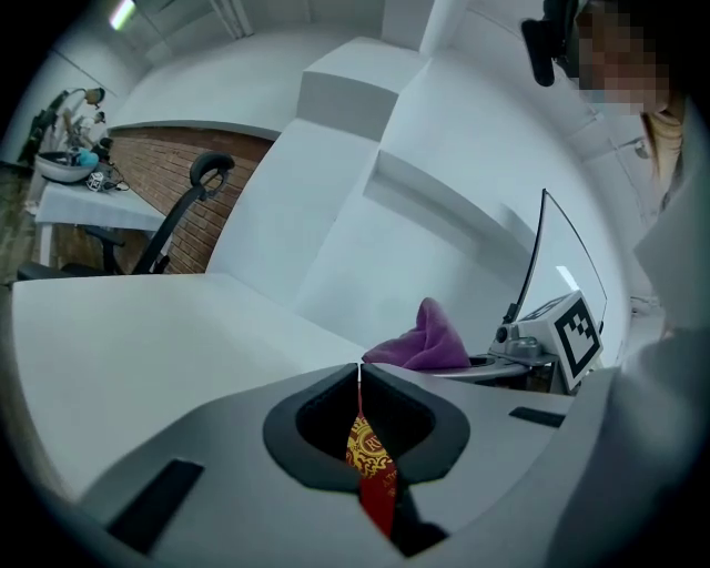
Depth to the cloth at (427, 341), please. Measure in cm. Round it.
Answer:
14 centimeters
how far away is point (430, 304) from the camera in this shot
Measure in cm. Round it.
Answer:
17 centimeters
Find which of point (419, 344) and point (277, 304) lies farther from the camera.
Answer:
point (277, 304)
